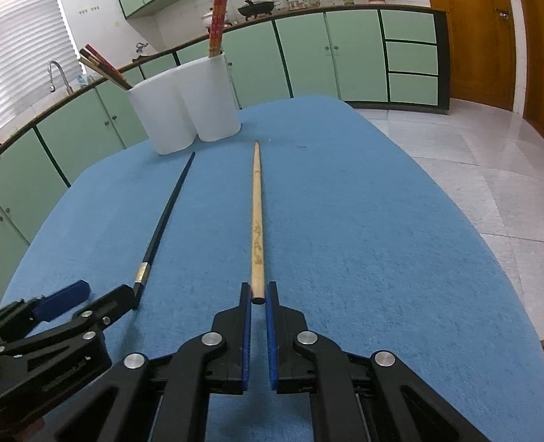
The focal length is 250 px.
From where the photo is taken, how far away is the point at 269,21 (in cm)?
134.8

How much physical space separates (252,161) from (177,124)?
150 mm

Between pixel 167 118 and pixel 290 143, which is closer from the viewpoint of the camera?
pixel 290 143

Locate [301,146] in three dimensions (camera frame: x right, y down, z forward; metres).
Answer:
(0.034, -0.085, 0.277)

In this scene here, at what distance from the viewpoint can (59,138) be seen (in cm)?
100.8

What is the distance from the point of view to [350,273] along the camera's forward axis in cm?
14.7

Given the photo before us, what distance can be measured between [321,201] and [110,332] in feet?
0.641

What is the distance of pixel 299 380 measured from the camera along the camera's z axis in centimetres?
6.2

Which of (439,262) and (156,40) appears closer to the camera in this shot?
(439,262)

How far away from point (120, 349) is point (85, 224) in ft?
0.720

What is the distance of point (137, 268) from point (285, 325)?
156 millimetres

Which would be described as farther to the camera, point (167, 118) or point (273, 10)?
point (273, 10)

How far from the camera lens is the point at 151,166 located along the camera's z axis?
342mm

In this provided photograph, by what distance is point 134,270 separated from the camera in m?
0.187

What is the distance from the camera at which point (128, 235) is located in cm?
22.6

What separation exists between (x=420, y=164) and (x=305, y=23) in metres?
1.184

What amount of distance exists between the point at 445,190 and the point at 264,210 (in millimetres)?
1000

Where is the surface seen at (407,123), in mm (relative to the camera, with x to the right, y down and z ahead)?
(867, -619, 1348)

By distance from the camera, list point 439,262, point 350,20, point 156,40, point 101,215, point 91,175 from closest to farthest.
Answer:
1. point 439,262
2. point 101,215
3. point 91,175
4. point 350,20
5. point 156,40

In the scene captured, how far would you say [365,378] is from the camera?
0.062 m

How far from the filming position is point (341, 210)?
188 mm

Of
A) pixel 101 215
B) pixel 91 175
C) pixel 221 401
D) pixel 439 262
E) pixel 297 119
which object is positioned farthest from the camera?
pixel 91 175

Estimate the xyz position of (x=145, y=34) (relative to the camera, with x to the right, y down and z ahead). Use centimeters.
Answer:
(-130.2, -199.4, 185.4)
